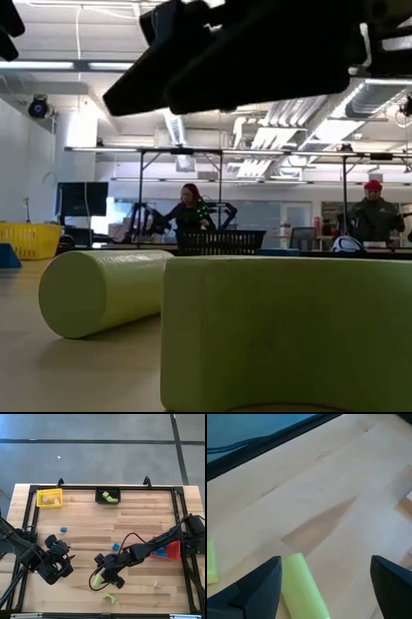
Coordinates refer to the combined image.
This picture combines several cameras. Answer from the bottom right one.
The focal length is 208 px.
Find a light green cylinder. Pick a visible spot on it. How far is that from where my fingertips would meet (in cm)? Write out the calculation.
Where the fingertips would meet: at (329, 564), depth ≈ 10.9 cm
Light green cylinder: at (304, 589), depth ≈ 16.8 cm
Forward = object depth − fingertip depth = 16.8 − 10.9 = 5.9 cm
Right of the fingertips ≈ -1.5 cm
Down from the fingertips ≈ 3.0 cm
Straight-line distance = √(forward² + right² + down²) = √(5.9² + (-1.5)² + 3.0²) = 6.8 cm
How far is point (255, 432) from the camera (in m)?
0.279
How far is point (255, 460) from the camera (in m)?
0.257
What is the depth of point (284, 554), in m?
0.207
